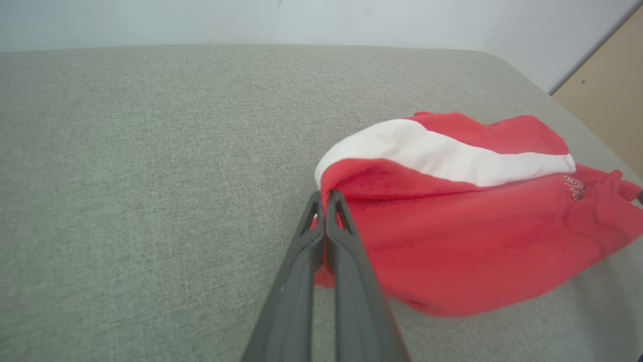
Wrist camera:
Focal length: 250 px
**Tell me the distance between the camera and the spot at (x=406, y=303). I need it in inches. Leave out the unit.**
5.9

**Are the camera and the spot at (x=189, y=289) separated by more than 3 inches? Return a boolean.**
True

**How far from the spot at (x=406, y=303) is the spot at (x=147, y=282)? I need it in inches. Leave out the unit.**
5.9

